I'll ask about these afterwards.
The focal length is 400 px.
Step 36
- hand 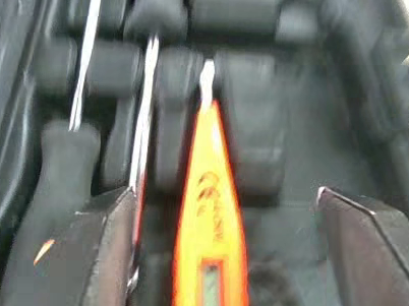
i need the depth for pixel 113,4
Approximately 166 mm.

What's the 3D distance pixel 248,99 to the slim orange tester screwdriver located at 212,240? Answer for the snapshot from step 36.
Approximately 54 mm.

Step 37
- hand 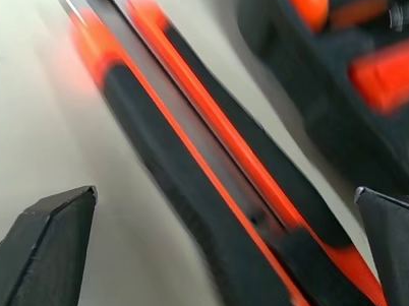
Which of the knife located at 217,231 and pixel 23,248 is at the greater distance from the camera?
The knife located at 217,231.

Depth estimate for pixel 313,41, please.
Approximately 116 mm.

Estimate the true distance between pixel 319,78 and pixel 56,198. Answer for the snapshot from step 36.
Approximately 115 mm.

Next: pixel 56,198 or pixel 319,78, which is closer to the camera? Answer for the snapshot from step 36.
Pixel 56,198.

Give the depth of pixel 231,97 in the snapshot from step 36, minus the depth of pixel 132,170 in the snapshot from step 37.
22 mm.

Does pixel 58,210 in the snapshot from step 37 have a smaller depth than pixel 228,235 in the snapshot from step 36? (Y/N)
Y.

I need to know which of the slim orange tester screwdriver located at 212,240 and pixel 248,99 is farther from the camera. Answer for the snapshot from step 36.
Pixel 248,99.

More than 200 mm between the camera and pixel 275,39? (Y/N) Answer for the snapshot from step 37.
N.

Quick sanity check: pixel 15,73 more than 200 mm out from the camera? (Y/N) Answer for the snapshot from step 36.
N.

